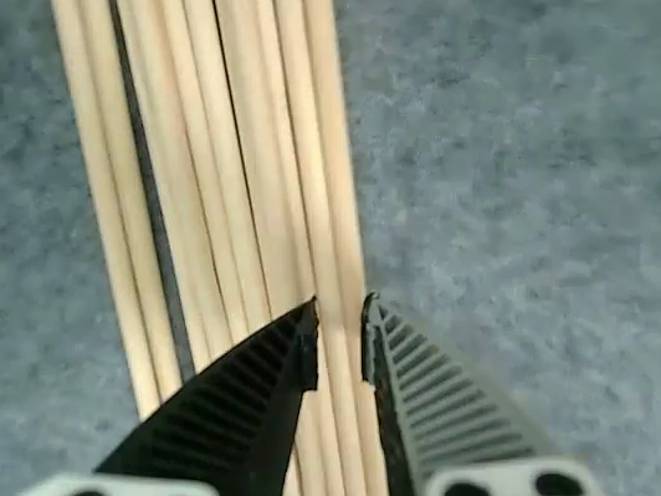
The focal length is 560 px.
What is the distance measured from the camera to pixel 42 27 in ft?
0.39

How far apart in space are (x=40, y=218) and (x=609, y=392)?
14.1 cm

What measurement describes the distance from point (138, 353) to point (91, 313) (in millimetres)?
15

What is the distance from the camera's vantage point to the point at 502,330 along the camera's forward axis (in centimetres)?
13.2

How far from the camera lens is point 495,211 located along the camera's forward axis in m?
0.12

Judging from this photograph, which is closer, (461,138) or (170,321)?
(461,138)

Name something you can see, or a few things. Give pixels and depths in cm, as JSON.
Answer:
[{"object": "wooden chopsticks", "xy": [200, 122], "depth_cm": 12.0}]

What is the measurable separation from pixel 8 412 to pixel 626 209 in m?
0.16

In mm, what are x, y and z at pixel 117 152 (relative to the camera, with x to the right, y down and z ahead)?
(-47, -21, 125)

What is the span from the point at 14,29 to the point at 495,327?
0.12 metres

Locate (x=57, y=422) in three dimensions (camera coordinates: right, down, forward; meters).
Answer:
(-0.072, 0.046, 0.152)

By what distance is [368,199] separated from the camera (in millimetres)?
124

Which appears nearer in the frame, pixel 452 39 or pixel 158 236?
pixel 452 39

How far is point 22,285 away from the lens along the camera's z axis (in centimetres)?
14.0

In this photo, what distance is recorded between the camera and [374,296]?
12.7 cm

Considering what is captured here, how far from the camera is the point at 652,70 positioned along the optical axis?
0.11m

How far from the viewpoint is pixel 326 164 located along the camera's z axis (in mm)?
119
